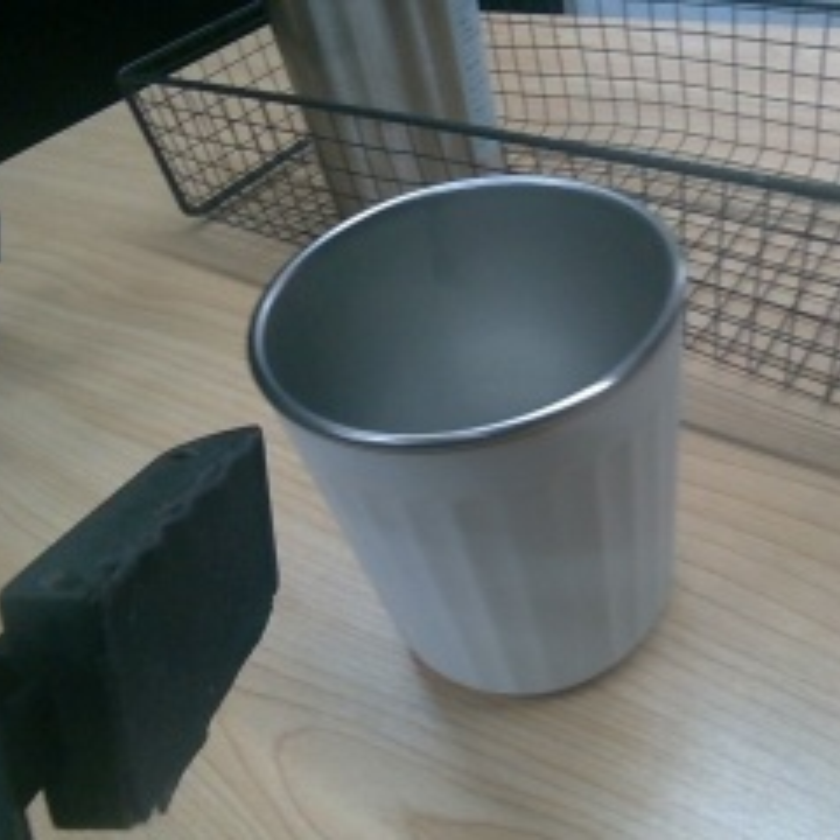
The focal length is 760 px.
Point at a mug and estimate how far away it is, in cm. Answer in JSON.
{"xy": [481, 435], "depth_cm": 12.0}
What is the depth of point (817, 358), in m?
0.27
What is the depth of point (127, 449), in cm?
28.5
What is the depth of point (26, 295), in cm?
38.3
